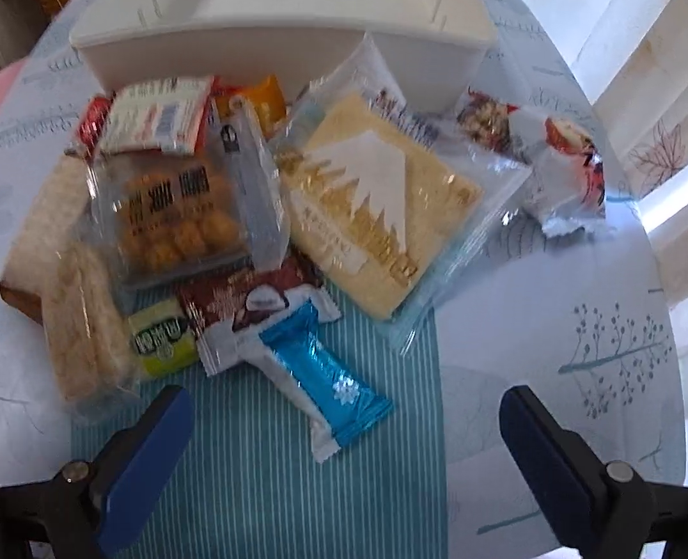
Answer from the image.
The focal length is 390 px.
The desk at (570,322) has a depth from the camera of 0.248 m.
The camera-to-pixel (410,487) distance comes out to 0.203 m.
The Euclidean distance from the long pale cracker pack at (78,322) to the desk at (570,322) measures 0.316 m.
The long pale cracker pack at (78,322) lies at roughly 0.177 m from the camera.
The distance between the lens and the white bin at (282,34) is 0.215 m.
